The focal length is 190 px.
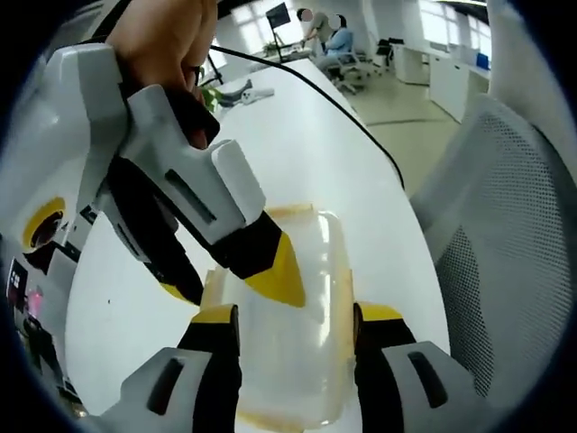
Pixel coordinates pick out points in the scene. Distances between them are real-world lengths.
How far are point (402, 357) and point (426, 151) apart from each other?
6.088 ft

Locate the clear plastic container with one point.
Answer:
(306, 271)

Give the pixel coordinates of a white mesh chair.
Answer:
(506, 234)

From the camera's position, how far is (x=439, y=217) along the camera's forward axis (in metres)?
0.191

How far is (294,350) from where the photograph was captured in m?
0.155

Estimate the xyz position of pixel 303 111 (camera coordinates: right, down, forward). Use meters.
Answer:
(0.027, -0.286, 0.462)

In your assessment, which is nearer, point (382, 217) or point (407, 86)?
point (382, 217)

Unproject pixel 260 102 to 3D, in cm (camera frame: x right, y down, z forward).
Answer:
(-12.5, -43.1, 61.9)

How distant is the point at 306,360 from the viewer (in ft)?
0.481

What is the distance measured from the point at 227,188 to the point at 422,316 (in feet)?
0.668

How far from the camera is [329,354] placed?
145mm

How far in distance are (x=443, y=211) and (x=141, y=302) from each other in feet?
1.587

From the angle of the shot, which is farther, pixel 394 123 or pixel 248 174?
pixel 394 123

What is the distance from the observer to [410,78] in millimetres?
2154

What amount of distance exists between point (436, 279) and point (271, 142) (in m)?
0.389

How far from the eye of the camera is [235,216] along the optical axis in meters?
0.068

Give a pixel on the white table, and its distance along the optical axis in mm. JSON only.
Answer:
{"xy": [297, 144], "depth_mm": 362}

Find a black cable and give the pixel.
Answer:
(334, 99)

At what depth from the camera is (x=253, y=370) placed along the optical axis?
14.9 cm

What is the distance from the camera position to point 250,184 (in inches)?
2.78

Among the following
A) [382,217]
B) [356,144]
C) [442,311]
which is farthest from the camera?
[356,144]
